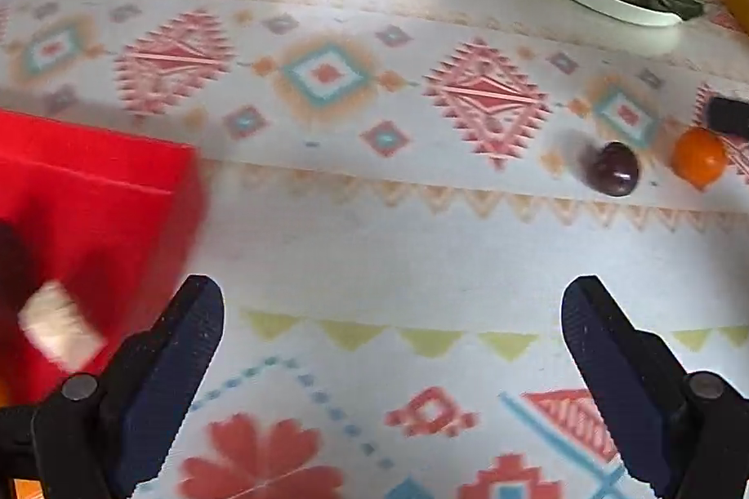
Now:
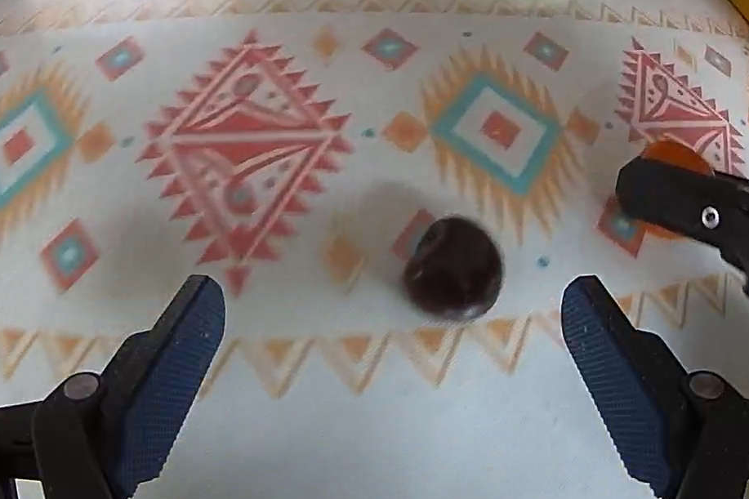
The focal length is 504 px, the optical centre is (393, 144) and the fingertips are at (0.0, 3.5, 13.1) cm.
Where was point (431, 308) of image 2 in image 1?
[601, 191]
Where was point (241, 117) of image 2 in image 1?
[485, 83]
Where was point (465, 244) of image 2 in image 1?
[624, 155]
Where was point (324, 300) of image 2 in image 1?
[546, 179]
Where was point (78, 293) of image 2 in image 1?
[397, 159]
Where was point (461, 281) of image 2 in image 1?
[623, 169]
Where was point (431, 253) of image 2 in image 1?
[606, 157]
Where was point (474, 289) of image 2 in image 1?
[628, 175]
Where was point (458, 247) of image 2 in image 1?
[620, 156]
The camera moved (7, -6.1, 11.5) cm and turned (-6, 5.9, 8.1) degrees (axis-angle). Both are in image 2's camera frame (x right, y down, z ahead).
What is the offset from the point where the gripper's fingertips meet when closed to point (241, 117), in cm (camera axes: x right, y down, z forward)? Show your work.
Match in image 1: (485, 83)
Lens distortion: small
Without the rotation = (485, 83) rotated by (6, -5.9, -8.1) degrees = (420, 21)
Disparity in x = 420 - 241 = 179 px
Pixels from centre = 420 - 393 = 27 px
Depth = (focal length * move right - pixels from centre * move ahead) / disparity = (504 * 7 - 27 * 11.5) / 179 = (3528 - 310.5) / 179 = 3217.5 / 179 = 18.0 cm
Right of the camera ~ -5.6 cm
Down from the camera ~ -1.0 cm
From the fingertips = (right, down, depth) - fingertips = (-5.6, -1.0, 18.0) - (0.0, 3.5, 13.1) = (-5.6, -4.5, 4.9) cm
Between the fingers? no
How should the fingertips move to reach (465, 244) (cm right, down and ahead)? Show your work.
Match in image 1: (624, 155)
Lens distortion: noticeable, but triangulation still works here
Without the rotation = (624, 155) rotated by (6, -5.9, -8.1) degrees = (561, 75)
Disparity in y = 75 - 244 = -169 px
Pixels from centre = 75 - 144 = -69 px
Depth = (focal length * move down - pixels from centre * move ahead) / disparity = (504 * (-6.1) - (-69) * 11.5) / (-169) = (-3074.4 - (-793.5)) / (-169) = -2280.9 / (-169) = 13.5 cm
Right of the camera = (x - centre x) * depth / focal length = (465 - 393) * 13.5 / 504 = 1.9 cm
Down from the camera = (y - centre y) * depth / focal length = (244 - 144) * 13.5 / 504 = 2.7 cm
From the fingertips = (right, down, depth) - fingertips = (1.9, 2.7, 13.5) - (0.0, 3.5, 13.1) = (1.9, -0.8, 0.4) cm
Between the fingers? maybe
